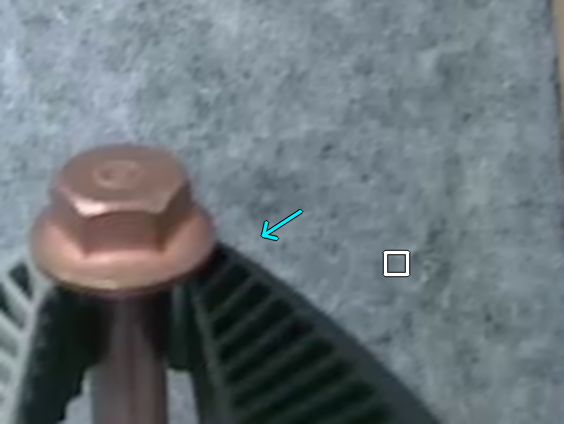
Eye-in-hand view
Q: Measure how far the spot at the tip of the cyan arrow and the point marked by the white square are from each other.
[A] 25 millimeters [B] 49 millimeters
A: [A]
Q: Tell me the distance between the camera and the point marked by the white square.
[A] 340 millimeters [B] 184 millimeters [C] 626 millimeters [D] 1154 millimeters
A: [B]
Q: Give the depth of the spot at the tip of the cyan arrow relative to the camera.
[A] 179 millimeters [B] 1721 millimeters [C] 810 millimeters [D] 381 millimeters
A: [A]
